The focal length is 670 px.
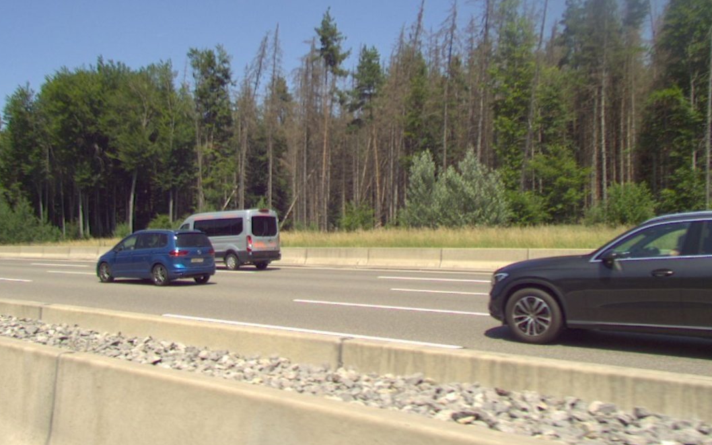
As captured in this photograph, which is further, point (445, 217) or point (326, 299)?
point (445, 217)

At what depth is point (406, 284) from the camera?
20.0m

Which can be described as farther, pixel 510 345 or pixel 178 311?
pixel 178 311

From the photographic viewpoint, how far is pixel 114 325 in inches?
431

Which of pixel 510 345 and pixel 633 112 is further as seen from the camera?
pixel 633 112

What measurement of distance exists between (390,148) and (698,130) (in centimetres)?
2990

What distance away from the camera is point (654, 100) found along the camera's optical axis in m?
54.0

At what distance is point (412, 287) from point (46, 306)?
31.3ft

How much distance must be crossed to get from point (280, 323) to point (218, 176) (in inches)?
2668

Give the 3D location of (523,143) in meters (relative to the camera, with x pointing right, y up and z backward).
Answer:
(13.05, 6.02, -54.30)

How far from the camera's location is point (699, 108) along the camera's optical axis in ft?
177

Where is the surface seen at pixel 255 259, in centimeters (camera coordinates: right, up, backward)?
(-275, -98, -1801)

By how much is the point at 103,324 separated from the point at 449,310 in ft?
20.8

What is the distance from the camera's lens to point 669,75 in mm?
60299

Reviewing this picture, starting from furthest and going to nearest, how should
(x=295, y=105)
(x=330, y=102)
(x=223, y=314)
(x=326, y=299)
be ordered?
(x=330, y=102)
(x=295, y=105)
(x=326, y=299)
(x=223, y=314)

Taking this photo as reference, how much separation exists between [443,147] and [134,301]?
157 feet

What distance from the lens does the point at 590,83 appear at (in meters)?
60.3

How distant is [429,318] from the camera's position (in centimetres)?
1166

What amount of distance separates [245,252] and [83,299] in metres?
4.27

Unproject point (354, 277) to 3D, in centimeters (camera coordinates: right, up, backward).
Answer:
(-10, -187, -2376)

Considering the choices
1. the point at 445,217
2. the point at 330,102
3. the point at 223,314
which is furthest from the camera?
the point at 330,102

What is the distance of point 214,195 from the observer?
7619 centimetres

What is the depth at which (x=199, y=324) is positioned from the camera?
10.9 metres
